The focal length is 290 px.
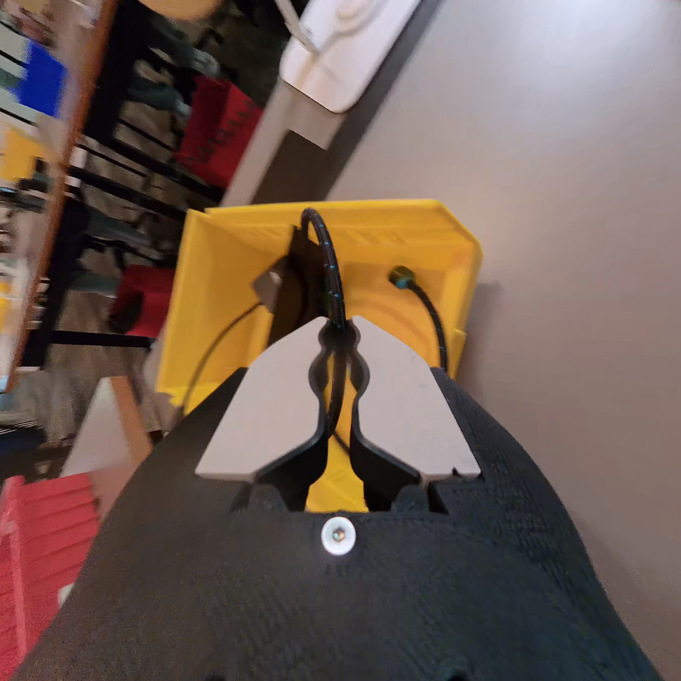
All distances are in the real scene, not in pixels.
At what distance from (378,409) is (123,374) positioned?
298.4cm

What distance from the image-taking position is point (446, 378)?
0.300 ft

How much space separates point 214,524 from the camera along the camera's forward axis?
0.051m

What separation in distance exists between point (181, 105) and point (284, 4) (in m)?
1.913

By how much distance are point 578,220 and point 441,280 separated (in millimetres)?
101

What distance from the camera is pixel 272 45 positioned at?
5.135 ft

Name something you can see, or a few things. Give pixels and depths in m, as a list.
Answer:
- yellow bin [386, 236]: 0.220 m
- green-gold plug [402, 276]: 0.254 m

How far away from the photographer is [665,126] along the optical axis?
18.5 cm

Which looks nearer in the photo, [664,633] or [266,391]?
[266,391]

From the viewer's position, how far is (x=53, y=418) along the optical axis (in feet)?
11.443

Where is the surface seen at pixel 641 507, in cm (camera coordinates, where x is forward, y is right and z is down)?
(17.9, 18.8, 10.5)

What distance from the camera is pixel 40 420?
12.480ft

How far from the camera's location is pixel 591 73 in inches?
8.19

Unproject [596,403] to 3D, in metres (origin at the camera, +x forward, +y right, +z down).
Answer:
(0.195, 0.174, 0.043)

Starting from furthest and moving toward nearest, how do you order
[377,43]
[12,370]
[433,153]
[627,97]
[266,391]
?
[12,370]
[377,43]
[433,153]
[627,97]
[266,391]

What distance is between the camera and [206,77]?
134.4 cm

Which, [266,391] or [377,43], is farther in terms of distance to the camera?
[377,43]

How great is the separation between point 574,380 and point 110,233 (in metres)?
2.349
